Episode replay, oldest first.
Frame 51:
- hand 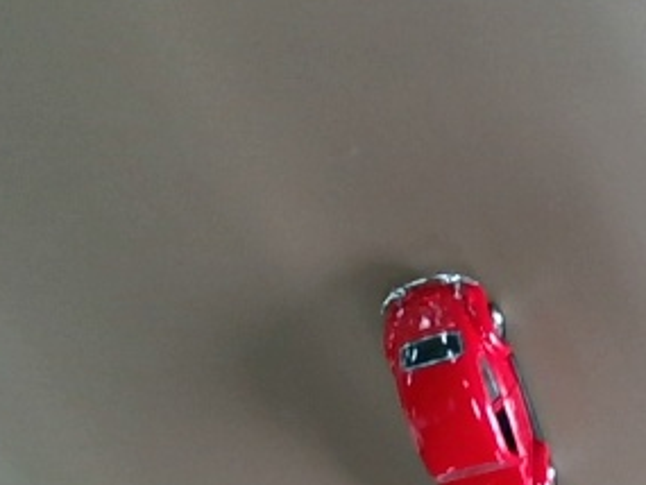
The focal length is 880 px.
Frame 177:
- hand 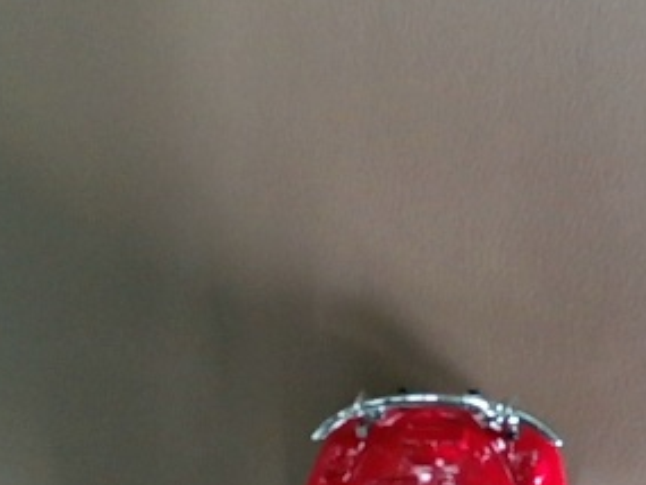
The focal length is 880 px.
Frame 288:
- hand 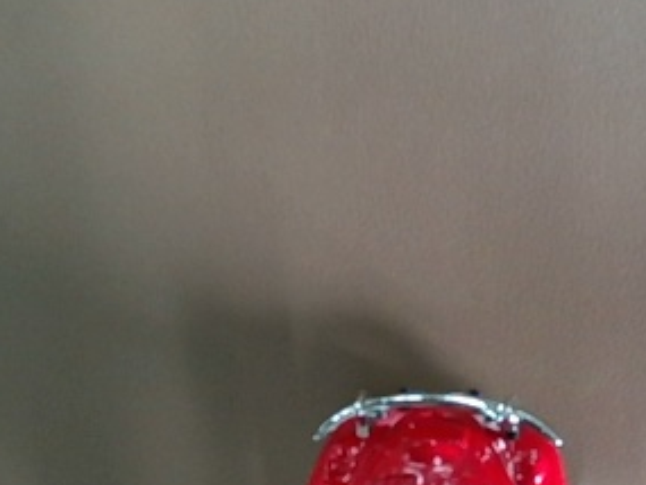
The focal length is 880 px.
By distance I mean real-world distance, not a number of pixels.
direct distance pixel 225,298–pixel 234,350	0.01 m.
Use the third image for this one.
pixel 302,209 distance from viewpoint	0.16 m.
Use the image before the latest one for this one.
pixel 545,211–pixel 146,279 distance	0.07 m.
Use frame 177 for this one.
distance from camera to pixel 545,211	0.14 m.
